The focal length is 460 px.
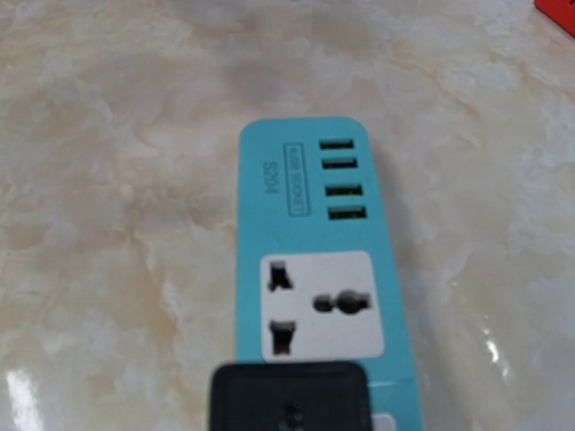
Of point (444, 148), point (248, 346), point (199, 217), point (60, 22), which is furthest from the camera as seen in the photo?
point (60, 22)

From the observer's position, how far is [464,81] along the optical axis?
23.5 cm

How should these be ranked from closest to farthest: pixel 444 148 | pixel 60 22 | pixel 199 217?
pixel 199 217 < pixel 444 148 < pixel 60 22

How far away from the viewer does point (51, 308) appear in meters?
0.162

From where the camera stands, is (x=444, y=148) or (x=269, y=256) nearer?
(x=269, y=256)

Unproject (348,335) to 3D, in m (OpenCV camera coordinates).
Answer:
(0.018, 0.033, 0.123)

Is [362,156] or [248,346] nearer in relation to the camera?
[248,346]

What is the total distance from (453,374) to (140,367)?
107 mm

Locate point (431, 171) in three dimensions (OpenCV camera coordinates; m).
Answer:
(0.066, -0.020, 0.198)

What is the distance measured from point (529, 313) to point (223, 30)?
22.4 centimetres

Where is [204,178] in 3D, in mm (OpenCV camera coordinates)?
(-34, -16, 197)

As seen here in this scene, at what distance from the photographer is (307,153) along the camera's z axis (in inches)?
6.41

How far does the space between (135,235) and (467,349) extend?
0.439ft

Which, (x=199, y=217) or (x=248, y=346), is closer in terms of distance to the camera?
(x=248, y=346)

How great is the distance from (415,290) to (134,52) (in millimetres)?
205

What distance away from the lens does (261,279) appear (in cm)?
13.5

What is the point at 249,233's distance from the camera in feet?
0.472

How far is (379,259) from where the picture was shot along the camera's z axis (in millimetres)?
137

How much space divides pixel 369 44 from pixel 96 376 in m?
0.221

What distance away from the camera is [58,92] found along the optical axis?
23.6 centimetres

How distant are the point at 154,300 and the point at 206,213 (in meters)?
0.042

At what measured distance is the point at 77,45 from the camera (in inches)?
10.34

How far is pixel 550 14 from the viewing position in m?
0.275
